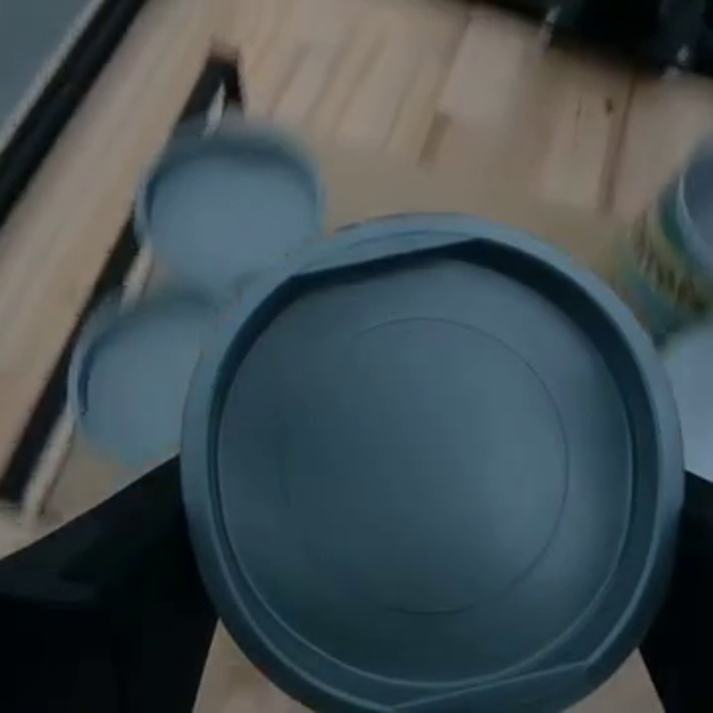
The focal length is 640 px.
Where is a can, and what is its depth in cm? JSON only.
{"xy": [428, 456], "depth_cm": 8.9}
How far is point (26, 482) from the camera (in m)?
0.209
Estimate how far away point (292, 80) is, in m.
0.496
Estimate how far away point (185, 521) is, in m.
0.078
